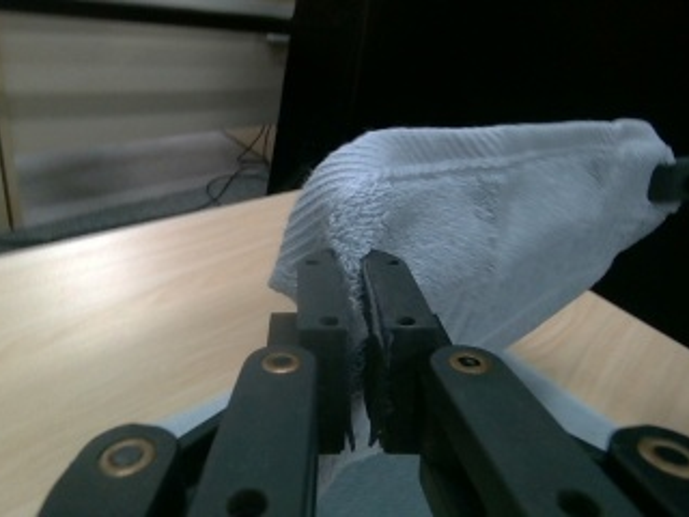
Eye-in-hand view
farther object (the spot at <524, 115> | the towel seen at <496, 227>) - The spot at <524, 115>.
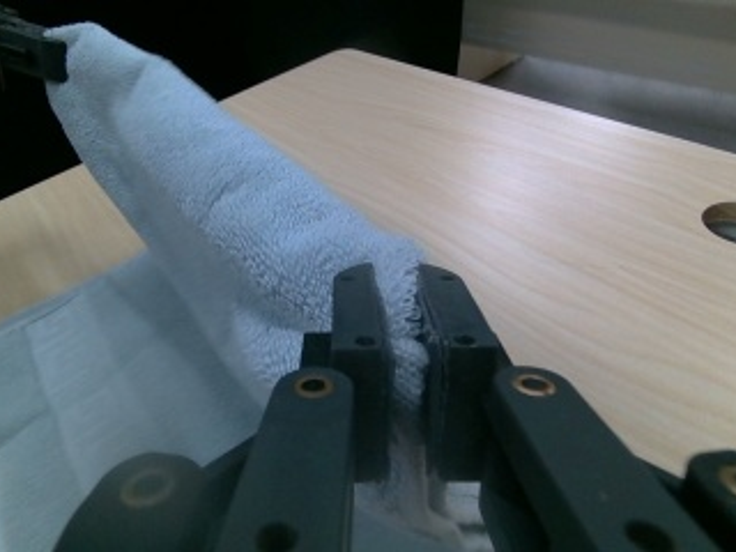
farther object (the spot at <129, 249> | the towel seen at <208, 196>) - The spot at <129, 249>.
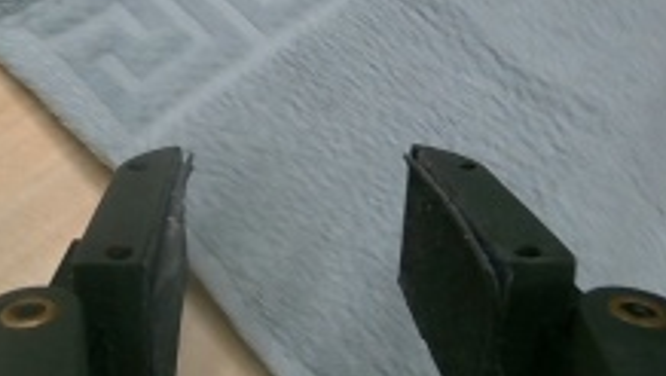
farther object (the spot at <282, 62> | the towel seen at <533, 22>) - The towel seen at <533, 22>.
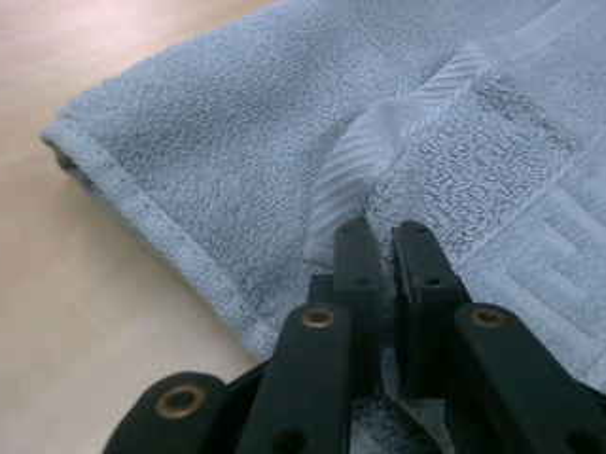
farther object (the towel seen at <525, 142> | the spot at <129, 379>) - The towel seen at <525, 142>.
